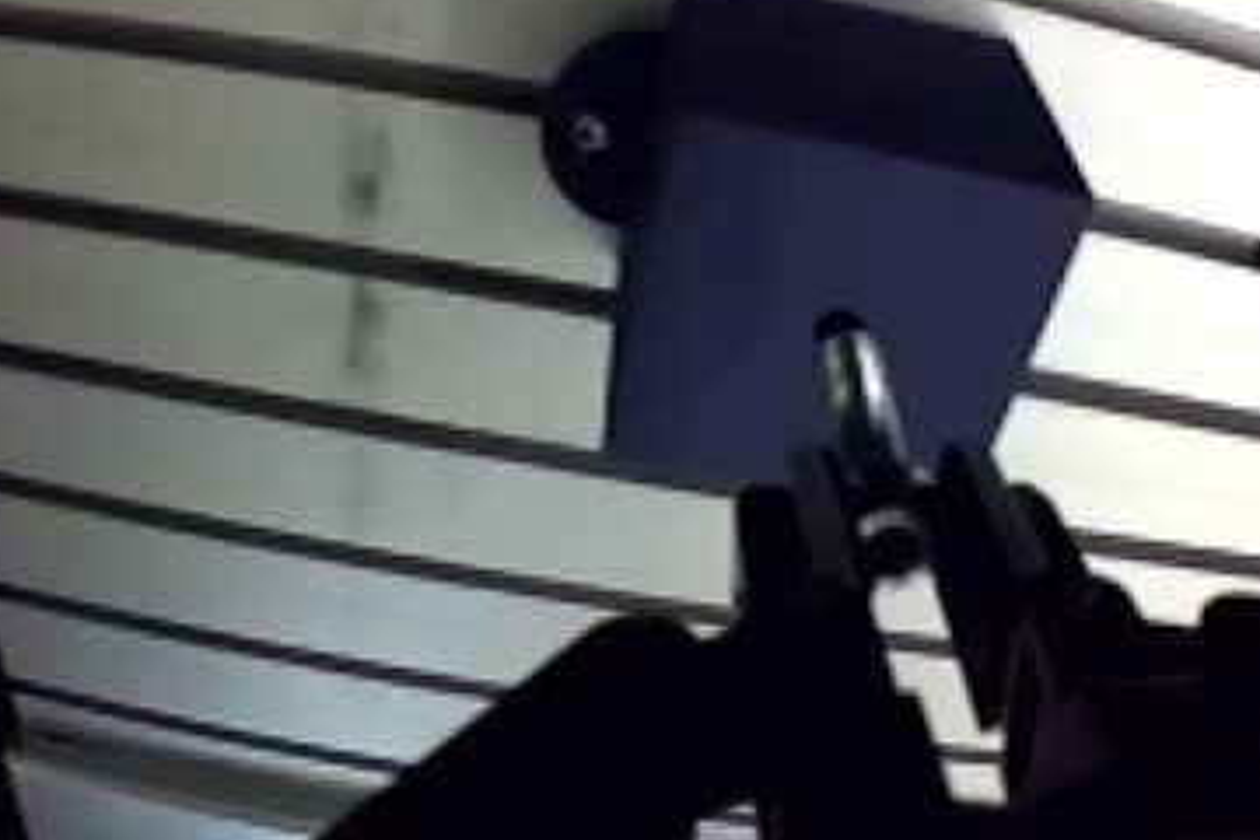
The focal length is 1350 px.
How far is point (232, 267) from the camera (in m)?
0.321
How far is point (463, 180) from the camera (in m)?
0.304
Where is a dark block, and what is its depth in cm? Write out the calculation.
Position in the image: (866, 190)
Opposite edges: (635, 213), (1050, 297)
Apparent size = √((1050 - 635)² + (297 - 213)²) = 423 px
True size ≈ 7.6 cm
Depth = focal length × true size / apparent size = 1350 × 7.6 / 423 = 24.3 cm
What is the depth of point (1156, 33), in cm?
27.9
